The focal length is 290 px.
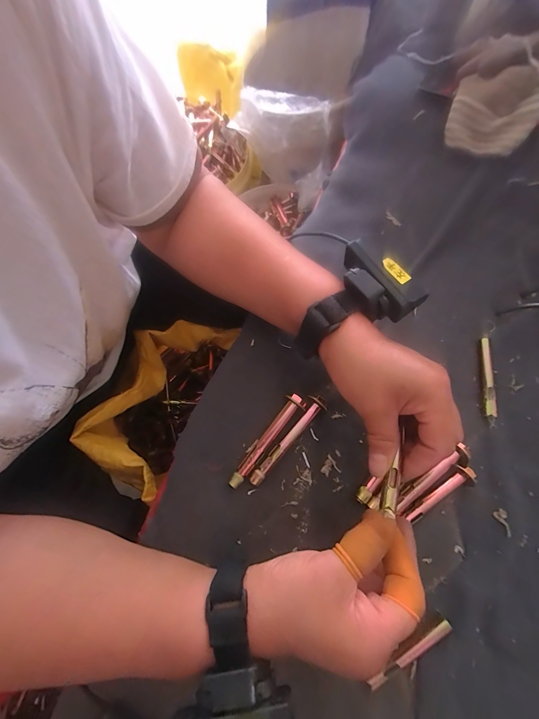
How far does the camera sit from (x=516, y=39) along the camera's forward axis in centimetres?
31.3

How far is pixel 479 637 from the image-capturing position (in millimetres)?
250

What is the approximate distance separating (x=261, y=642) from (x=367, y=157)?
1.610 feet

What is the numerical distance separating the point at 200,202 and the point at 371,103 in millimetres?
301

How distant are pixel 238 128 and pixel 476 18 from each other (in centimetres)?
39.5

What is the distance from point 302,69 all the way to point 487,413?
93.1 centimetres

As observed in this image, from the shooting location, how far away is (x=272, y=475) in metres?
0.281

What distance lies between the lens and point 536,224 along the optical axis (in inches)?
13.76

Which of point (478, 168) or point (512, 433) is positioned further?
point (478, 168)

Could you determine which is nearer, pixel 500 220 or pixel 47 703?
pixel 500 220

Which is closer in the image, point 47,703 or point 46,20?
point 46,20

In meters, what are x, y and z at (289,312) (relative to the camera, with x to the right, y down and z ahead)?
(0.017, -0.039, 0.240)

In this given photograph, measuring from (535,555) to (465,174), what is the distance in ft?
1.318

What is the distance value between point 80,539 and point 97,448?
140 mm

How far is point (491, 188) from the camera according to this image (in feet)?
1.117

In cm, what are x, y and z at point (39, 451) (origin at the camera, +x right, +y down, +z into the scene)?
(-31.9, 12.8, 40.5)

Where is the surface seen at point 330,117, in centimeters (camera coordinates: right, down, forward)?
(10.7, -42.8, 51.6)

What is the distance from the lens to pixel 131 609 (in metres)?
0.190

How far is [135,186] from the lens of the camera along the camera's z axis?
0.242m

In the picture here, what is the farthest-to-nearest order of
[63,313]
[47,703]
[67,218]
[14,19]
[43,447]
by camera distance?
[47,703]
[43,447]
[63,313]
[67,218]
[14,19]

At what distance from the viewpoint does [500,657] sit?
0.249 metres

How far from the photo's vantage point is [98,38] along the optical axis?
0.172 meters

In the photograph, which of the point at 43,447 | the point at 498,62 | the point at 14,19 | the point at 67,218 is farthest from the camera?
the point at 43,447
